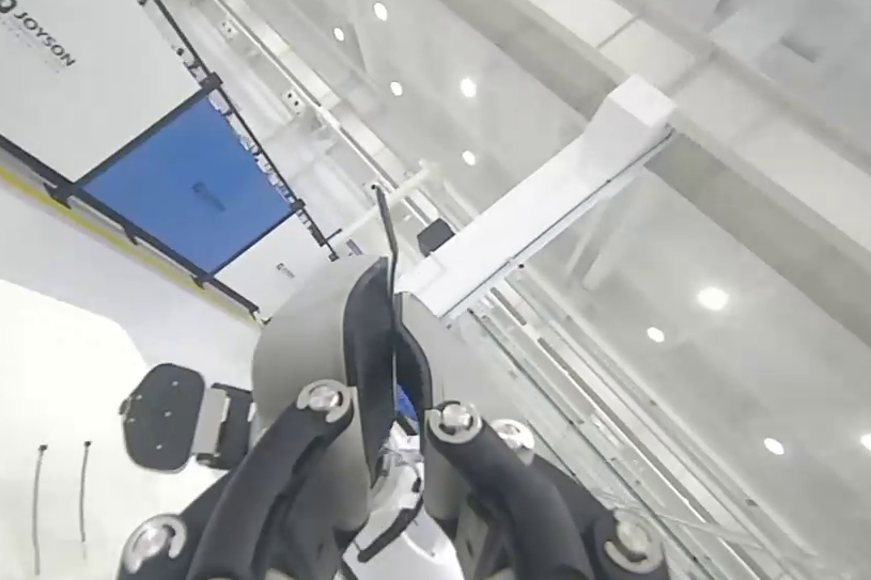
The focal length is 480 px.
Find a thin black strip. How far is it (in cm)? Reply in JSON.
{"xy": [206, 87], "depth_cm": 245.8}
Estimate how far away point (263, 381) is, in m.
0.112
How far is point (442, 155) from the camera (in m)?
5.353
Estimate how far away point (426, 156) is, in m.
5.420
